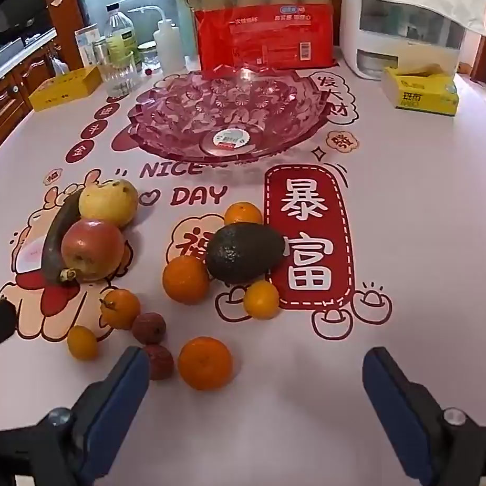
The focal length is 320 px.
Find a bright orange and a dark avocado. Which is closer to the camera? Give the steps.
Bright orange: at (203, 365), depth ≈ 24.2 cm
Dark avocado: at (241, 251), depth ≈ 28.5 cm
Comparison: 24.2 < 28.5
Closer to the camera: bright orange
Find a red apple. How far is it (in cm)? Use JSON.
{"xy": [92, 244], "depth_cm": 29.1}
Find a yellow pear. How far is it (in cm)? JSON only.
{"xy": [113, 202], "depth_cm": 32.7}
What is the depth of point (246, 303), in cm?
28.6
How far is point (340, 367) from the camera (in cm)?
26.9
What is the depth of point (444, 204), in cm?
37.1
